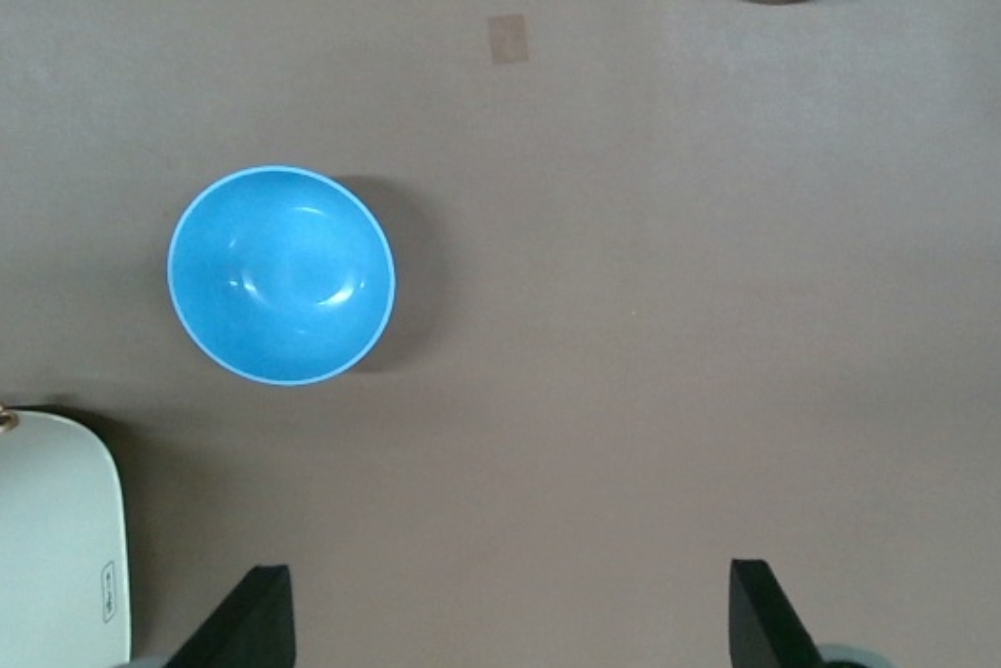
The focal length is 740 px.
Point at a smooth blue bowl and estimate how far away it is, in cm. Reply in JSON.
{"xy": [278, 259], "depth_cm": 48.6}
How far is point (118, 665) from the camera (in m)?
0.484
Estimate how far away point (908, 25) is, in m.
0.492
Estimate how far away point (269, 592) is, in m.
0.137
